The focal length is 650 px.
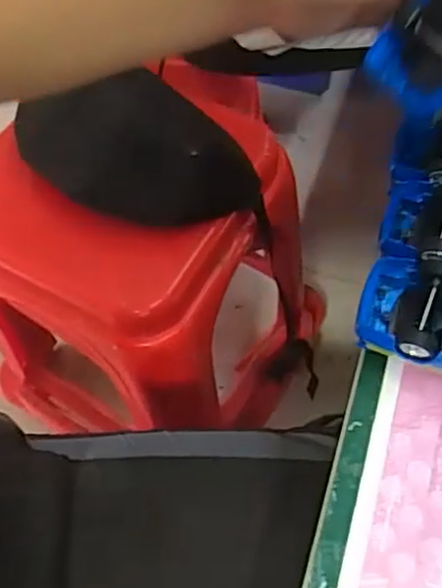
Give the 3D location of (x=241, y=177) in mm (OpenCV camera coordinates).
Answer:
(20, -115, 631)

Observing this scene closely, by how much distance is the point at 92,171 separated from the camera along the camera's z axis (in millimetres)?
625

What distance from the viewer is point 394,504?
0.320m

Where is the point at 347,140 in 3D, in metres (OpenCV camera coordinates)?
(0.259, -0.316, 1.302)

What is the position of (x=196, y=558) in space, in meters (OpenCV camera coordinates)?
(-0.016, 0.177, 0.453)

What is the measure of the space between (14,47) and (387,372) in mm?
269

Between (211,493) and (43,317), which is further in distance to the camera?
(43,317)

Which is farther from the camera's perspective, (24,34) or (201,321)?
(201,321)

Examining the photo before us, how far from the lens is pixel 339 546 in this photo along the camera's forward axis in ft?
1.024

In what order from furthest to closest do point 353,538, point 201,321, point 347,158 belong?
point 347,158 → point 201,321 → point 353,538

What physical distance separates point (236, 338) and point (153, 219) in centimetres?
55.1

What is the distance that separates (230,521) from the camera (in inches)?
18.18

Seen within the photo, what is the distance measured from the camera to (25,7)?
0.340 meters

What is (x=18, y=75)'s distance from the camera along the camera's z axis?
37.2cm

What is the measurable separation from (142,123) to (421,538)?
434 mm

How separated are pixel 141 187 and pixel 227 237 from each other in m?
0.098

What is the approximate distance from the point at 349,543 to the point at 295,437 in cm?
21.7

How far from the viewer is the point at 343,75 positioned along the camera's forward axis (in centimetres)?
134.8

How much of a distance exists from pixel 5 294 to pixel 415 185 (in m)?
0.460

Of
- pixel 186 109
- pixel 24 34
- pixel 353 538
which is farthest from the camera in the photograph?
pixel 186 109

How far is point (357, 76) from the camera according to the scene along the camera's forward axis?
1.302m

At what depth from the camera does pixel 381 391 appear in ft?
1.127

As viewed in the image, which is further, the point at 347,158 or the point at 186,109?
the point at 347,158
